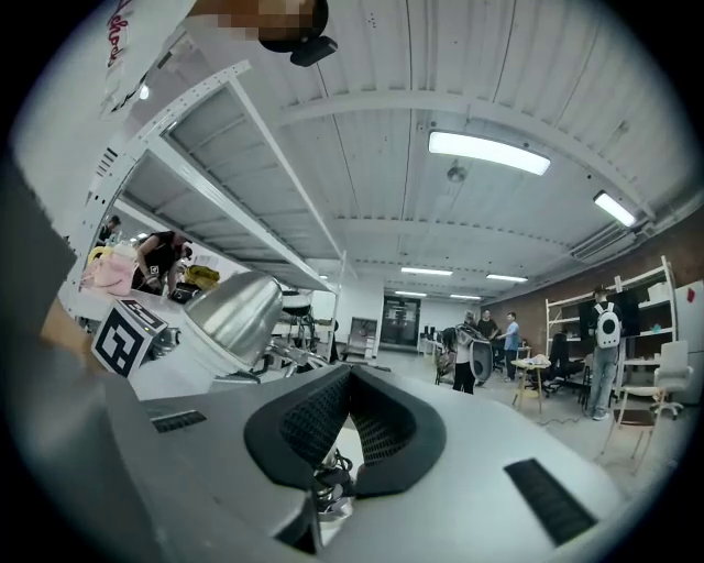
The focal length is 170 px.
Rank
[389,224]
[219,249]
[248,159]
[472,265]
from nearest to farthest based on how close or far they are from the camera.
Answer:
1. [248,159]
2. [219,249]
3. [389,224]
4. [472,265]

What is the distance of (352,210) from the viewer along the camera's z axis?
255.8 centimetres

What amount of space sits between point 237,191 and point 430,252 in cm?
355.4

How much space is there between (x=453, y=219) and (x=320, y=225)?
2.170 m

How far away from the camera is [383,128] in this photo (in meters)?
1.216

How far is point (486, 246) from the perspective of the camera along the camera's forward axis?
2710mm

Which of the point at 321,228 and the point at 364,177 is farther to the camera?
the point at 364,177

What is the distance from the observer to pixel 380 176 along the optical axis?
1.819 m

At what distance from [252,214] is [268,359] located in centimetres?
113.0

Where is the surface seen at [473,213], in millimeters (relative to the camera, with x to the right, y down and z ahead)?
(1798, -998, 2047)

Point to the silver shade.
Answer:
[229,313]

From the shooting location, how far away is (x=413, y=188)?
1.905 meters

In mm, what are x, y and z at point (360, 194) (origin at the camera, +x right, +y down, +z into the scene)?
(103, -1222, 2170)

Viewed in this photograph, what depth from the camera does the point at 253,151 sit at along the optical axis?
626 millimetres

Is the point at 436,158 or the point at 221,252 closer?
the point at 221,252

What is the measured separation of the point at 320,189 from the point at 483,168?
2.082 m

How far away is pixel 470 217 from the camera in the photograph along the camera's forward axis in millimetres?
2132

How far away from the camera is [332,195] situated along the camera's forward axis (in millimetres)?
2266
